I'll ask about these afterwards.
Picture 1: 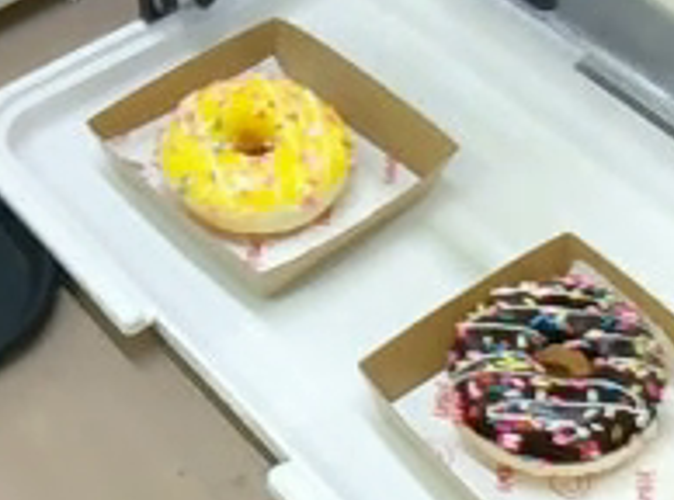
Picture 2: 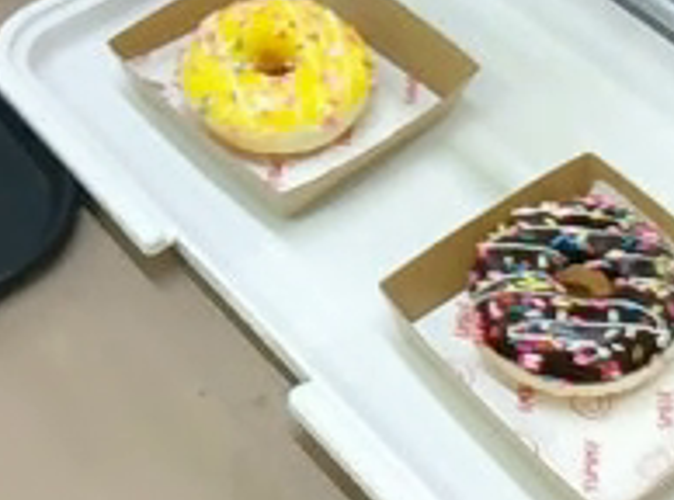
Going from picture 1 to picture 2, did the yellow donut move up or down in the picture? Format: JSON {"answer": "up"}
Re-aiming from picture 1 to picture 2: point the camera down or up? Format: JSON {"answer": "down"}
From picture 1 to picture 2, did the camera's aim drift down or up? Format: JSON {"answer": "down"}
